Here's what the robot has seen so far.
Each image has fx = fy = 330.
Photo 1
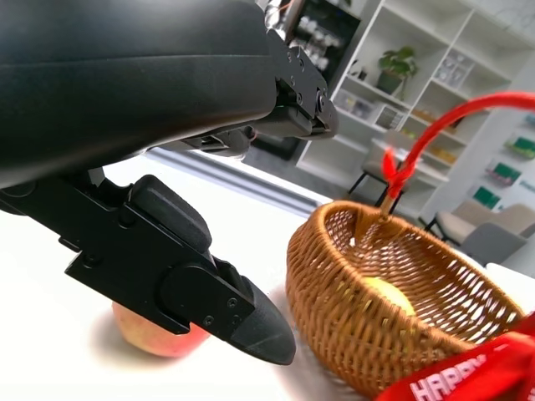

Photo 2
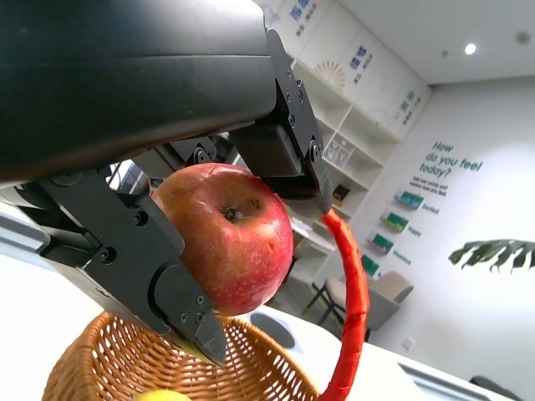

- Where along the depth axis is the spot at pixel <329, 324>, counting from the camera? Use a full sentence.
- The spot at pixel <329, 324> is at a depth of 3.063 m.
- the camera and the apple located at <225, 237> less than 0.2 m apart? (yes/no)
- Yes.
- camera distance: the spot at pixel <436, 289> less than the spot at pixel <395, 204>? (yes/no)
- Yes.
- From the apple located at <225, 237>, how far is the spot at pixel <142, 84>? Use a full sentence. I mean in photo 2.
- The distance separating the apple located at <225, 237> and the spot at pixel <142, 84> is roughly 0.067 m.
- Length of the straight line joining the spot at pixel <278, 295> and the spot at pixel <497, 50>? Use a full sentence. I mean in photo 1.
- The segment joining the spot at pixel <278, 295> and the spot at pixel <497, 50> has a length of 4.196 m.
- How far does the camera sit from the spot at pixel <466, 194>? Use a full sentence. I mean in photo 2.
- The camera sees the spot at pixel <466, 194> at a depth of 2.902 m.
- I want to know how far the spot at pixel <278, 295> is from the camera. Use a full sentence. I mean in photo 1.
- The estimated depth of the spot at pixel <278, 295> from the camera is 0.298 m.
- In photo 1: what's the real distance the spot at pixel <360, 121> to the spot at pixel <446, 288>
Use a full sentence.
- The estimated distance from the spot at pixel <446, 288> to the spot at pixel <360, 121> is 3.344 m.
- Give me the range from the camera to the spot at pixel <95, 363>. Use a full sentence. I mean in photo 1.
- Seen from the camera, the spot at pixel <95, 363> lies at a depth of 0.177 m.
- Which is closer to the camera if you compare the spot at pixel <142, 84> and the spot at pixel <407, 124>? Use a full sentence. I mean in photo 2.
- Checking the spot at pixel <142, 84> against the spot at pixel <407, 124>, the one with less depth is the spot at pixel <142, 84>.
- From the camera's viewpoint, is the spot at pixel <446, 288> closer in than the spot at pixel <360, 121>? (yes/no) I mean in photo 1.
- Yes.
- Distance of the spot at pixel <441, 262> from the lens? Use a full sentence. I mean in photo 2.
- Looking through the camera, the spot at pixel <441, 262> is about 2.785 m away.
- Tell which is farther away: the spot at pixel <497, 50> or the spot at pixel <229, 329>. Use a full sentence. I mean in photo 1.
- Between the spot at pixel <229, 329> and the spot at pixel <497, 50>, the one that lies farther from the camera is the spot at pixel <497, 50>.
